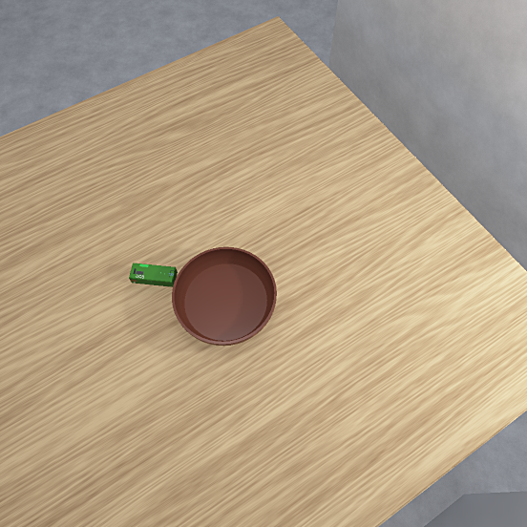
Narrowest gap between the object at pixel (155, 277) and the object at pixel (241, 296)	0.9 centimetres
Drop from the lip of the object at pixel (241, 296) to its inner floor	2.2 centimetres
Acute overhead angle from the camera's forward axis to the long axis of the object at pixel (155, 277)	83 deg
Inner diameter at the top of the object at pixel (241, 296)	11.0 centimetres
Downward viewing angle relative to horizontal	64 deg
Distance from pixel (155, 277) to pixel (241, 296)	10.1 centimetres
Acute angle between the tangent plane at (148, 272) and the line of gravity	90 deg
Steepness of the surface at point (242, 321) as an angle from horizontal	0 deg
